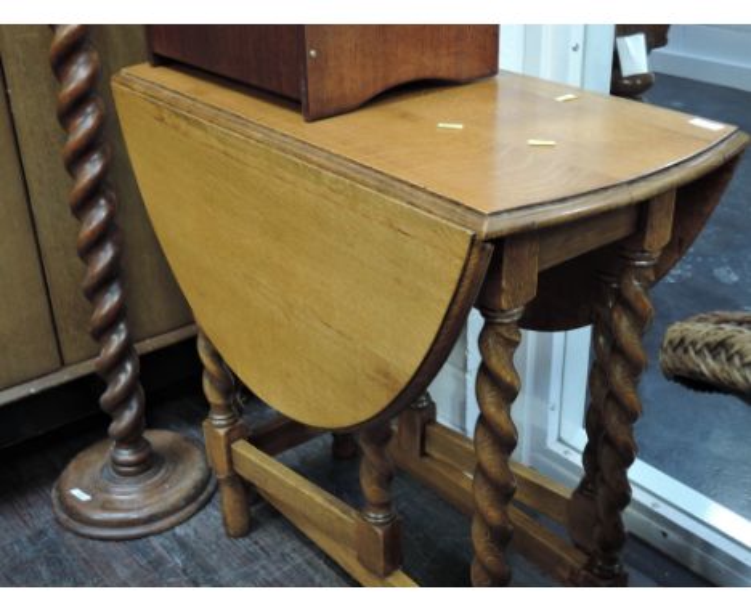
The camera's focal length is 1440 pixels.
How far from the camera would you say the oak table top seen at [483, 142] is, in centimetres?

200 centimetres

